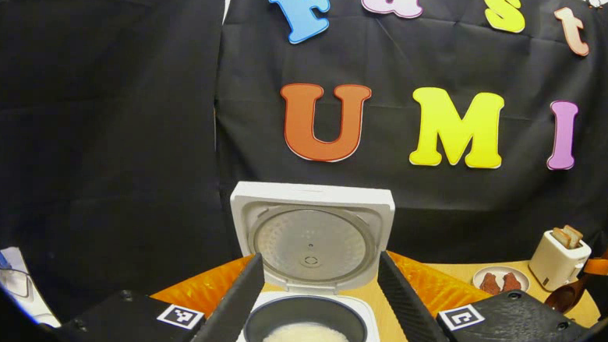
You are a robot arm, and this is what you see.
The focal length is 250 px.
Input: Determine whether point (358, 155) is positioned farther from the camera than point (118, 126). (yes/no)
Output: yes
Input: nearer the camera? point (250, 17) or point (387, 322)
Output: point (387, 322)
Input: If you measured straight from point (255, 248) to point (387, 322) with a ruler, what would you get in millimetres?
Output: 366 mm
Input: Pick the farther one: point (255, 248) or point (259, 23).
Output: point (259, 23)
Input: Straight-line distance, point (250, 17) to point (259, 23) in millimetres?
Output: 63 mm
